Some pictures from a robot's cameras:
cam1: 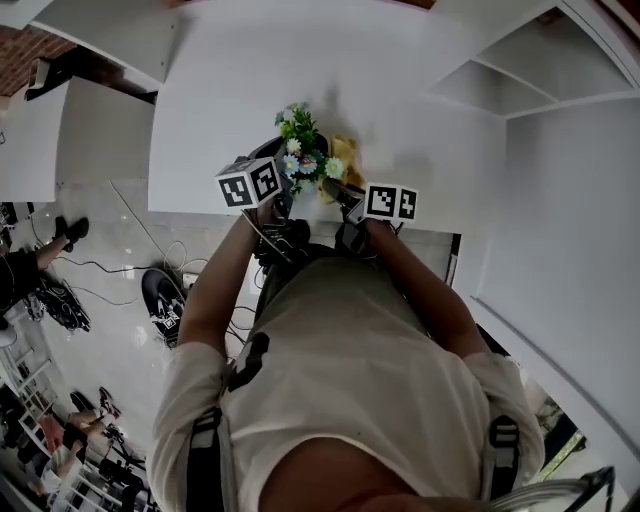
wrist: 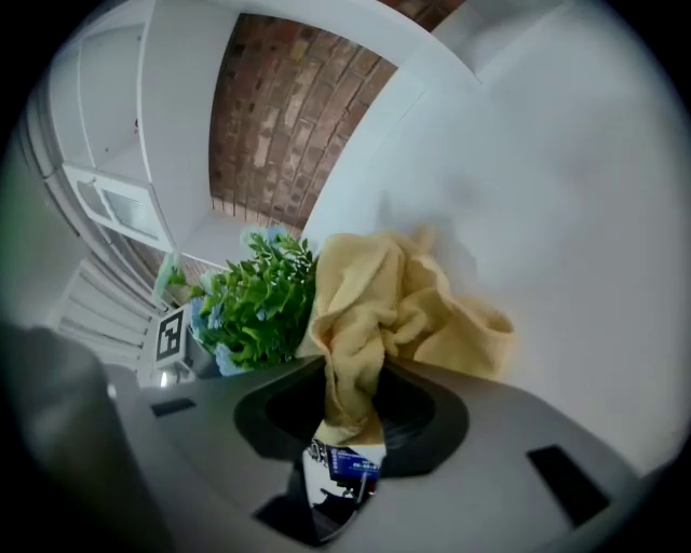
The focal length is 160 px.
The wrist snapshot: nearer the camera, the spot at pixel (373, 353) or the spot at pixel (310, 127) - the spot at pixel (373, 353)
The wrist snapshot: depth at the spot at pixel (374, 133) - 13 in
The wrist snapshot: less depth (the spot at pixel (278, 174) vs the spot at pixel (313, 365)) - the spot at pixel (313, 365)
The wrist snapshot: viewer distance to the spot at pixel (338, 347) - 4 in
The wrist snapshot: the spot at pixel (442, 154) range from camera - 7 in
